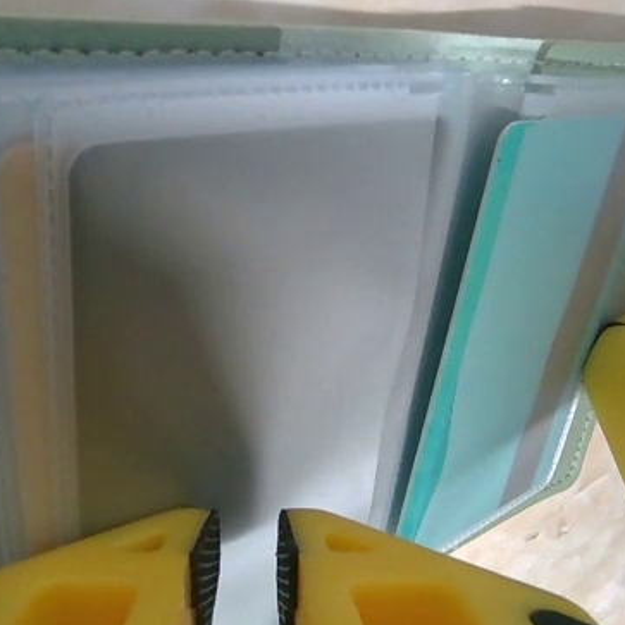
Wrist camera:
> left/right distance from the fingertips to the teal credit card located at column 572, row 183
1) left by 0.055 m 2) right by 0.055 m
2)
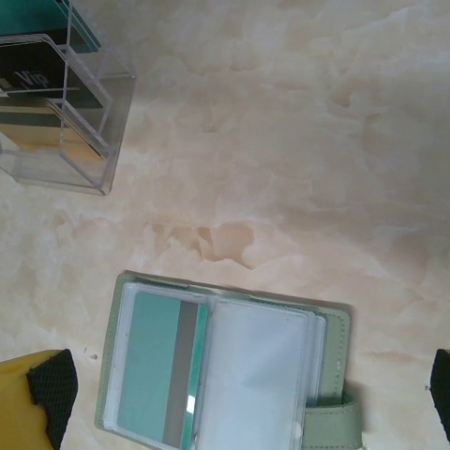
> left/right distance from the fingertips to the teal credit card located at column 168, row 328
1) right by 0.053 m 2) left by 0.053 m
2)
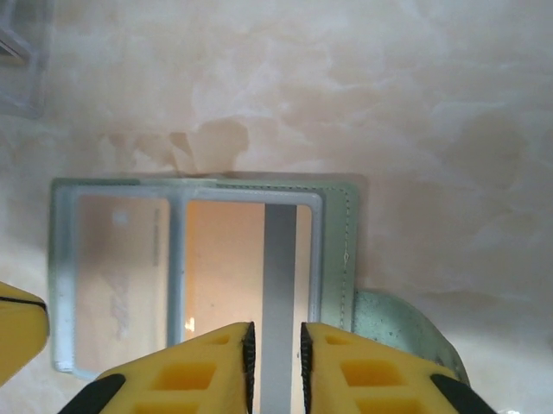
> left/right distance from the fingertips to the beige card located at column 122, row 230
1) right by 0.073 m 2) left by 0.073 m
2)
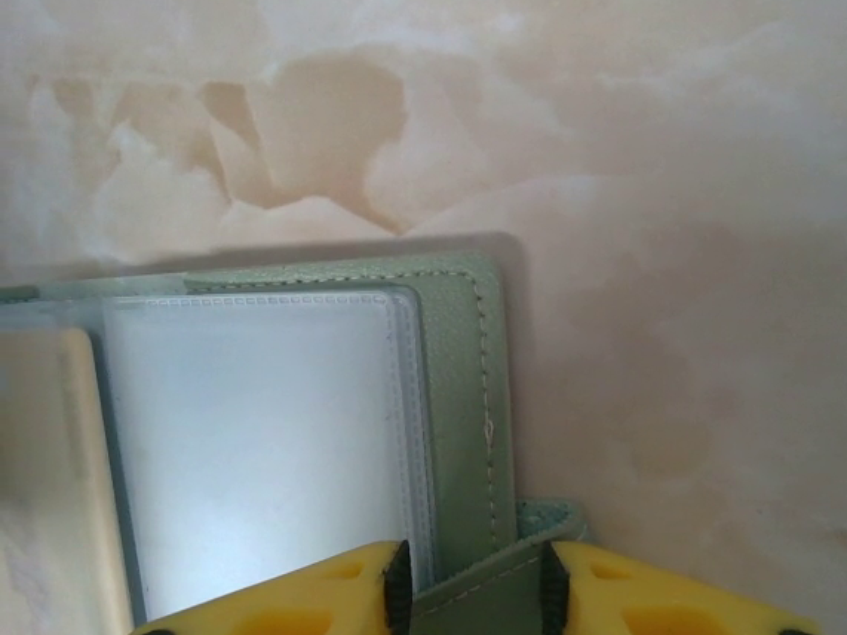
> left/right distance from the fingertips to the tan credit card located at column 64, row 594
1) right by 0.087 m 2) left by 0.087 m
2)
